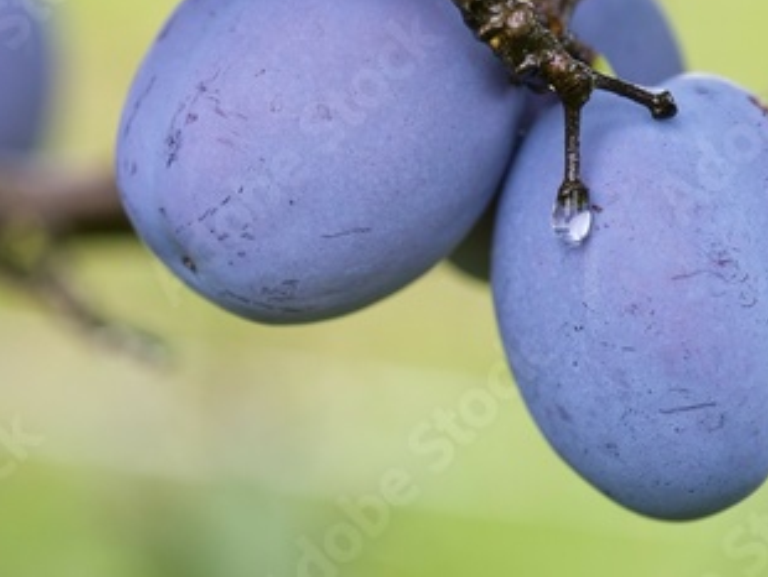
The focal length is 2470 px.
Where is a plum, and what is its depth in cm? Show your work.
Pixel: (677, 298)
Endpoints: (672, 80), (682, 516)
Span in pixels = √((682 − 672)² + (516 − 80)²) = 436 px
True span ≈ 4.8 cm
Depth = focal length × true span ÷ span in pixels = 2470 × 4.8 ÷ 436 = 27.2 cm
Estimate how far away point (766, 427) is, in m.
0.274
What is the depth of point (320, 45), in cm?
26.9
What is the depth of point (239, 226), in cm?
27.1
